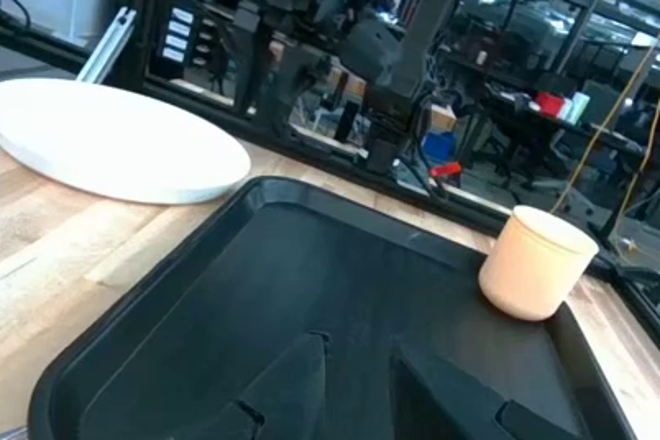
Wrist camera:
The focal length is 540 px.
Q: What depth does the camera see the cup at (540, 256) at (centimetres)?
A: 49.4 cm
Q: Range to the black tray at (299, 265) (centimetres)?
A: 46.4 cm
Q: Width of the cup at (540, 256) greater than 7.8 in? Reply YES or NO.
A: NO
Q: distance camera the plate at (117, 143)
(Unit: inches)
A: 22.1 in
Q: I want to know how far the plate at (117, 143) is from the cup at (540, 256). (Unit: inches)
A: 17.4 in
